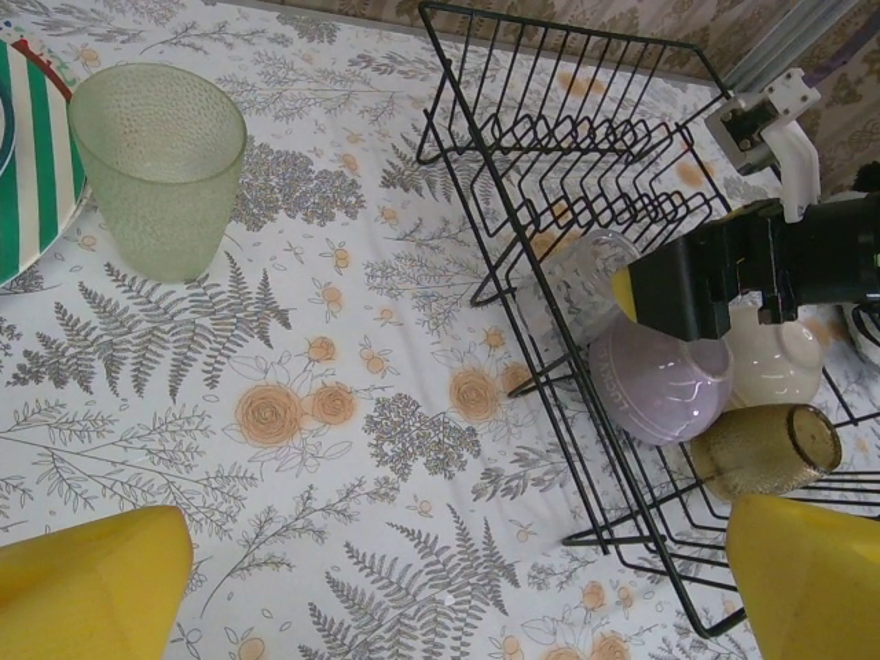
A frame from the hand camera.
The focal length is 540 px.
To get to the lilac bowl located at x=664, y=385 in this view, which way must the green-striped plate located at x=44, y=179 slide, left or right? Answer: Right
To head to the lilac bowl located at x=664, y=385, should the pale green dimpled tumbler move down or up in the image? Answer: Down
If the pale green dimpled tumbler stays put, which way does the lilac bowl located at x=664, y=385 go to reach it, right or left? Answer: Left
Which way in the image, up or down, should the robot move the green-striped plate located at x=44, y=179 to put it at the lilac bowl located at x=664, y=385? Answer: Down
Does the pale green dimpled tumbler come in narrower than 0.04 meters? Return a boolean. Answer: False
